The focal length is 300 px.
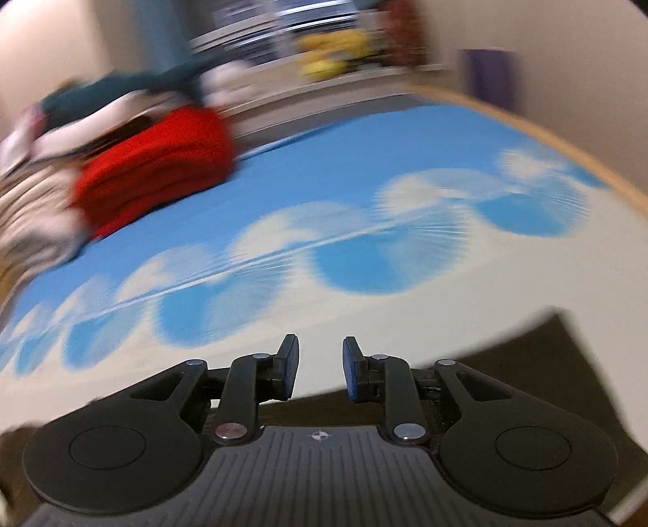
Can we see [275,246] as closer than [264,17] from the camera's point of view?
Yes

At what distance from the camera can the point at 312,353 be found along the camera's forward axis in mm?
349

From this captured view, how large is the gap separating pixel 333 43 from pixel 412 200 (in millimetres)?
1118

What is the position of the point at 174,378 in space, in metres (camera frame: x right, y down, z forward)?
(-0.043, 0.031, 0.078)

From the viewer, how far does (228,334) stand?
40.2cm

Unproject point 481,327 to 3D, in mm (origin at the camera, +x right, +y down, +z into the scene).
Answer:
(184, 63, 312)

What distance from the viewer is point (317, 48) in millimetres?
1186

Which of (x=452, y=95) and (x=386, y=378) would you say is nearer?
(x=386, y=378)

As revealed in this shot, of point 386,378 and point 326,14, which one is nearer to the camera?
point 386,378

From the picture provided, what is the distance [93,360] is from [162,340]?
17.3cm

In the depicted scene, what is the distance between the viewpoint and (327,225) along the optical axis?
537 mm

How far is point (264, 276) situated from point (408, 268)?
0.727 feet

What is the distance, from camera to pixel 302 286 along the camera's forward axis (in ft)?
1.44

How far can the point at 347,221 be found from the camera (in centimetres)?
53.3

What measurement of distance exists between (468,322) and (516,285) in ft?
0.31

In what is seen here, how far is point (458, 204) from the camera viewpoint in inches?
19.47

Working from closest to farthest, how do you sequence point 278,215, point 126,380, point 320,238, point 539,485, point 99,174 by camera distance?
1. point 539,485
2. point 126,380
3. point 320,238
4. point 278,215
5. point 99,174

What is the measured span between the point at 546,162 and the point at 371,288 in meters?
0.55

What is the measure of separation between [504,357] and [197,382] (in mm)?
310

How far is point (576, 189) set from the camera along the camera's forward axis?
439 mm

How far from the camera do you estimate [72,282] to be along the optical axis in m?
0.68

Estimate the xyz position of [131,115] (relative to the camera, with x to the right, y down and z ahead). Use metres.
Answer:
(-0.646, -0.534, 0.773)

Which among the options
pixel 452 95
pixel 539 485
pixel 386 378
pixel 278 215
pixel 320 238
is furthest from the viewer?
pixel 452 95
